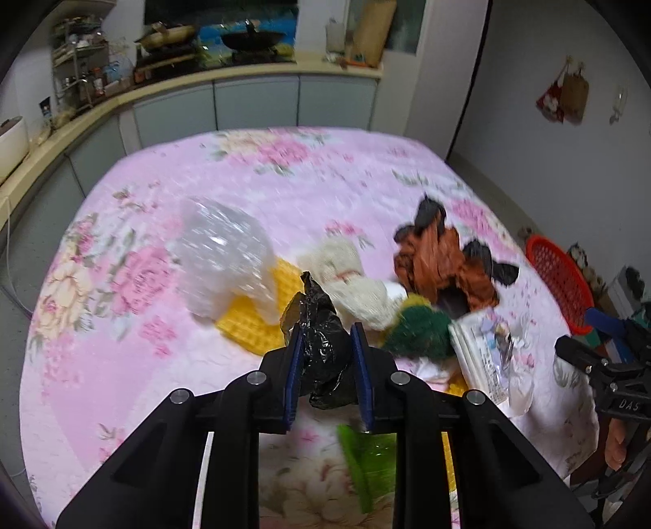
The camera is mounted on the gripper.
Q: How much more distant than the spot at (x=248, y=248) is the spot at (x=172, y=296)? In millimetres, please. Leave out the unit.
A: 42
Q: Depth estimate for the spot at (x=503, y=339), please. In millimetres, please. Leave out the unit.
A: 142
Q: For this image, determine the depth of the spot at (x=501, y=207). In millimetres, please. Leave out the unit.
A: 1708
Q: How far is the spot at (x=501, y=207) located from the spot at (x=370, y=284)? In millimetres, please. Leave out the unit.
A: 2198
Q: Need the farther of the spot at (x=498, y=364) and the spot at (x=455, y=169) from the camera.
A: spot at (x=455, y=169)
